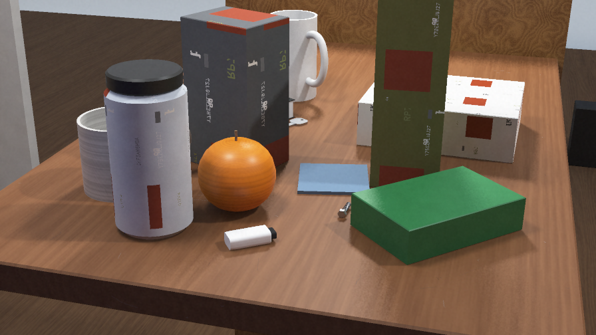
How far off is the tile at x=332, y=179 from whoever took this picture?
From where the picture was taken, the tile at x=332, y=179 is about 842 mm away.
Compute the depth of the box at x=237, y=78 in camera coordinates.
The depth of the box at x=237, y=78 is 810 mm.
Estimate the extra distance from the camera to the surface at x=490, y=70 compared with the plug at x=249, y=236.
The distance from the camera to the surface at x=490, y=70 minus the distance to the plug at x=249, y=236 comes out to 537 mm.
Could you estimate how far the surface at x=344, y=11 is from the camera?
The distance from the camera to the surface at x=344, y=11 is 1377 mm.
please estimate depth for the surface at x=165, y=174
The surface at x=165, y=174 is at a depth of 696 mm.
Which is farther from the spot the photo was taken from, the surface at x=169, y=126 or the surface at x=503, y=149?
Checking the surface at x=169, y=126 against the surface at x=503, y=149, the farther from the camera turns out to be the surface at x=503, y=149.
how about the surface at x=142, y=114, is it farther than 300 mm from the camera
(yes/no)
Yes
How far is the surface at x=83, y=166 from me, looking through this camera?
The camera depth at the surface at x=83, y=166 is 798 mm.
